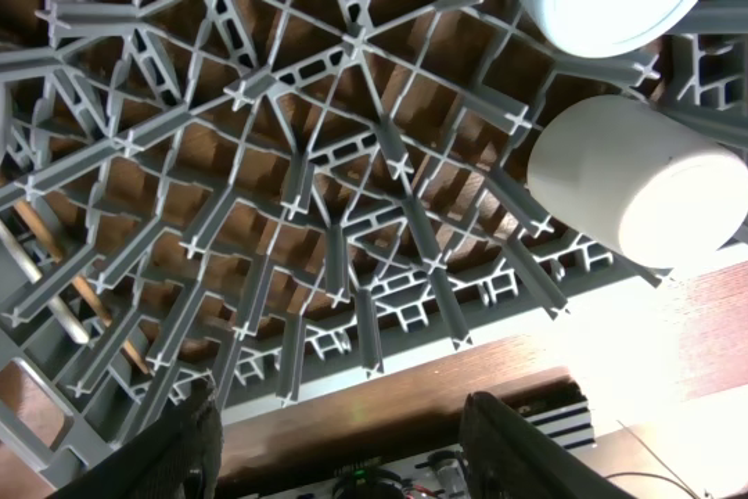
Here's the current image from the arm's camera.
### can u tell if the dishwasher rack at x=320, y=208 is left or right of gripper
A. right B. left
B. left

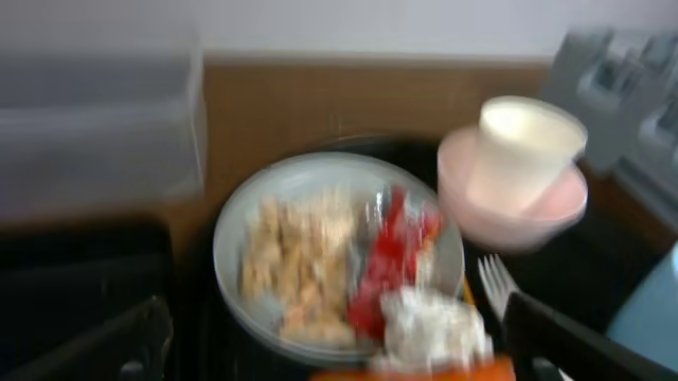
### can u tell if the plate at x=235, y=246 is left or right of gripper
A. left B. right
A. left

